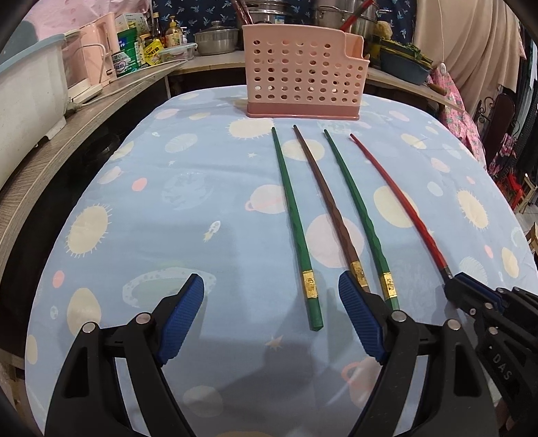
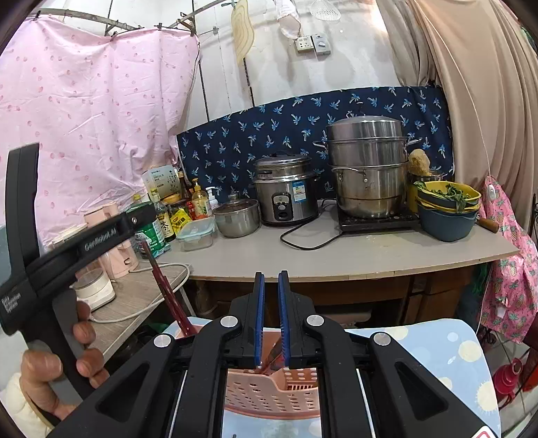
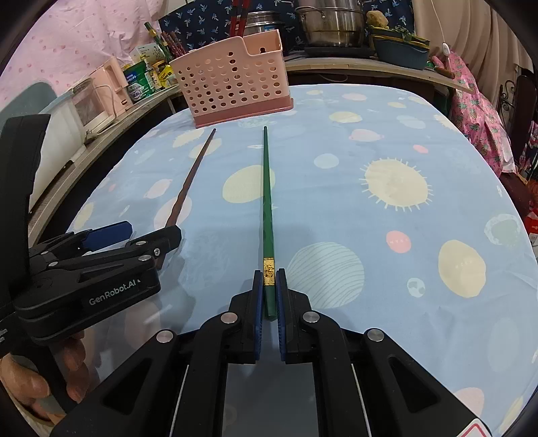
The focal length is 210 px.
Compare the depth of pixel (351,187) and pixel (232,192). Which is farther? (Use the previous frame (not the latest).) pixel (232,192)
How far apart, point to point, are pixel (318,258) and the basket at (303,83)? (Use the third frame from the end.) around 9.7 inches
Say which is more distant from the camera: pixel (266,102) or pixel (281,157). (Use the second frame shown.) pixel (266,102)
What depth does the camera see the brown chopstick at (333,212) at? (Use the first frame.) around 6.8 inches
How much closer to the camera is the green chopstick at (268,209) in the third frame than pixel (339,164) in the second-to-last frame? 19.3 inches
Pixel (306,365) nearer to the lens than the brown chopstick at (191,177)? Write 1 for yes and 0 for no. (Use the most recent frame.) 1
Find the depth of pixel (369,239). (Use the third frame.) around 5.2 inches
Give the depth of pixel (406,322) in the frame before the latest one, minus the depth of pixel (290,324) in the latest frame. 22.1 inches
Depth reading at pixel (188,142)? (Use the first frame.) around 9.8 inches
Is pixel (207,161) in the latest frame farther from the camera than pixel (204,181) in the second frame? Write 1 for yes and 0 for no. 0
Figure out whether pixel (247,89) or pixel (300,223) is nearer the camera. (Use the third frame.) pixel (300,223)
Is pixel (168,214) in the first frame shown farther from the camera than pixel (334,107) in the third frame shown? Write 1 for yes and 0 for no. 0
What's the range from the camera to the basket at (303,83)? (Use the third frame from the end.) around 10.0 inches
